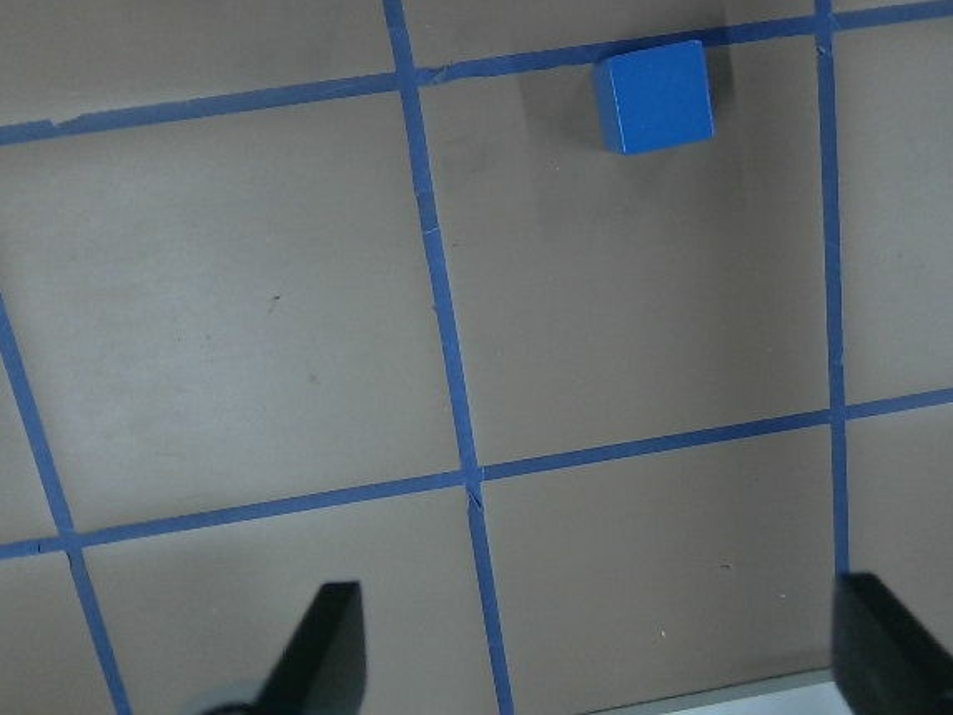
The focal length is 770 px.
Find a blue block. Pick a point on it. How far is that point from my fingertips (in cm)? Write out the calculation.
Where the fingertips would meet: pixel (593, 596), depth ≈ 16.0 cm
Blue block: pixel (652, 92), depth ≈ 39.5 cm
Ahead = object depth − fingertip depth = 39.5 − 16.0 = 23.5 cm
Right of the fingertips ≈ 4.8 cm
Down from the fingertips ≈ -17.4 cm
Distance = √(ahead² + right² + down²) = √(23.5² + 4.8² + (-17.4)²) = 29.6 cm
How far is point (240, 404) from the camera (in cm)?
46.0
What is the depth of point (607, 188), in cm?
45.1
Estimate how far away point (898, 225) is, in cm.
47.4
